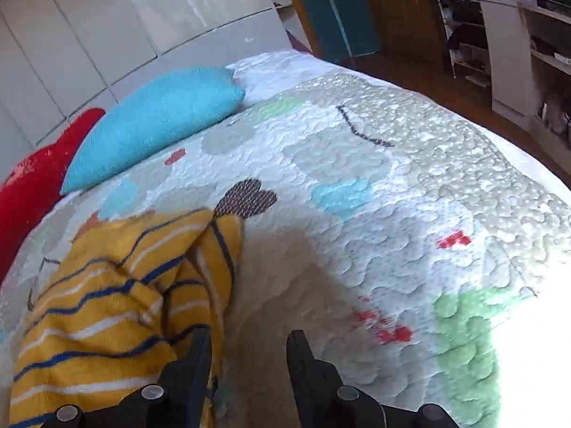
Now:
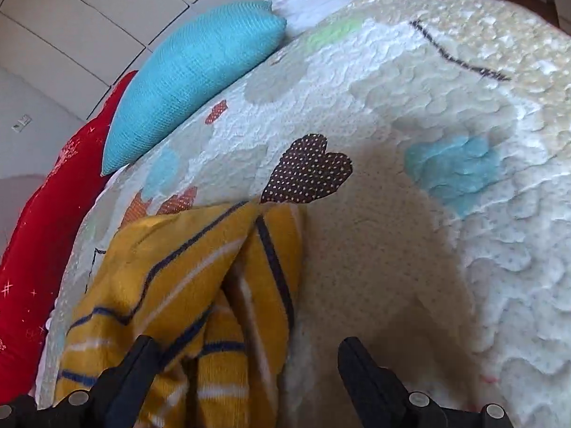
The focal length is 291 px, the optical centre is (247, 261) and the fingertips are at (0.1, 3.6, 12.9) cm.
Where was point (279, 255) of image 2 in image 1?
[226, 242]
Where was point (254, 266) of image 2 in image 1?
[208, 247]
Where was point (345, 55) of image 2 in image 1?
[284, 126]
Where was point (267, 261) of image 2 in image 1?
[218, 244]
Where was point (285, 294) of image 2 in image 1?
[229, 264]
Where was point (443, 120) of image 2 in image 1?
[342, 171]
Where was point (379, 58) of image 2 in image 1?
[308, 131]
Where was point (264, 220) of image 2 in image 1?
[216, 222]
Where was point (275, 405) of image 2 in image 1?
[223, 324]
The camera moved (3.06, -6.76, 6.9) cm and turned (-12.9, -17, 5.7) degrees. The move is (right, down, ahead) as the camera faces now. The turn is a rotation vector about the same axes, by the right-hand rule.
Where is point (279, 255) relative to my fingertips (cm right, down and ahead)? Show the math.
In image 1: (226, 242)
Lens distortion: small
Corrected for the turn = (226, 242) rotated by (12.9, 17, -5.7) degrees = (309, 170)
Shift in y = 170 - 255 = -85 px
Pixels from centre = 170 - 261 = -91 px
Depth = (focal length × move down - pixels from centre × move ahead) / shift = (291 × (-6.76) - (-91) × 6.9) / (-85) = (-1967.16 - (-627.9)) / (-85) = -1339.26 / (-85) = 15.8 cm
Right of the camera = (x - centre x) × depth / focal length = (279 - 247) × 15.8 / 291 = 1.7 cm
Down from the camera = (y - centre y) × depth / focal length = (255 - 261) × 15.8 / 291 = -0.3 cm
From the fingertips = (right, down, depth) - fingertips = (1.7, -0.3, 15.8) - (0.1, 3.6, 12.9) = (1.6, -3.9, 2.9) cm
Between the fingers? no
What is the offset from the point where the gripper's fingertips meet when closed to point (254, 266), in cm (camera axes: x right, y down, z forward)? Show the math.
In image 1: (208, 247)
Lens distortion: small
Corrected for the turn = (208, 247) rotated by (12.9, 17, -5.7) degrees = (291, 179)
Shift in y = 179 - 266 = -87 px
Pixels from centre = 179 - 261 = -82 px
Depth = (focal length × move down - pixels from centre × move ahead) / shift = (291 × (-6.76) - (-82) × 6.9) / (-87) = (-1967.16 - (-565.8)) / (-87) = -1401.36 / (-87) = 16.1 cm
Right of the camera = (x - centre x) × depth / focal length = (254 - 247) × 16.1 / 291 = 0.4 cm
Down from the camera = (y - centre y) × depth / focal length = (266 - 261) × 16.1 / 291 = 0.3 cm
From the fingertips = (right, down, depth) - fingertips = (0.4, 0.3, 16.1) - (0.1, 3.6, 12.9) = (0.3, -3.3, 3.2) cm
Between the fingers? no
